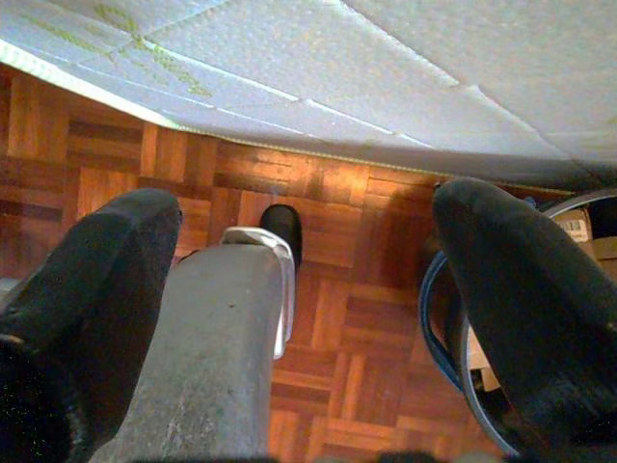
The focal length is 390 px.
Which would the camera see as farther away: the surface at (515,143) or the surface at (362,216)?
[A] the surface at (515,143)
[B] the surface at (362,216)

B

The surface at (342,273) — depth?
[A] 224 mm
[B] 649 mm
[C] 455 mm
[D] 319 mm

B

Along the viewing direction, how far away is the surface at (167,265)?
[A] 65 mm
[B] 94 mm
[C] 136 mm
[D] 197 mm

B

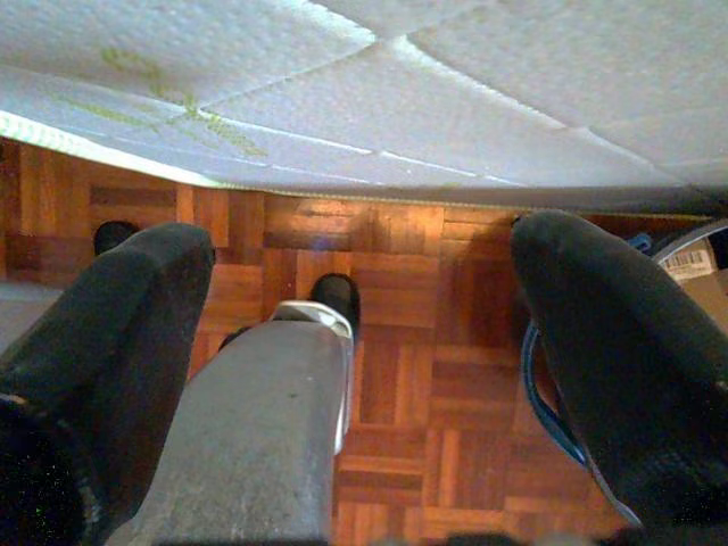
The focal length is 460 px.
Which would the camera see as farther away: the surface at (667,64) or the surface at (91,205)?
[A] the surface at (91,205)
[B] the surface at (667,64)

A

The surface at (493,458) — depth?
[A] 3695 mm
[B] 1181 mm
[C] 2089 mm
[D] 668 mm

D

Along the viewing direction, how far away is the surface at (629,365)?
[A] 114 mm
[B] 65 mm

B

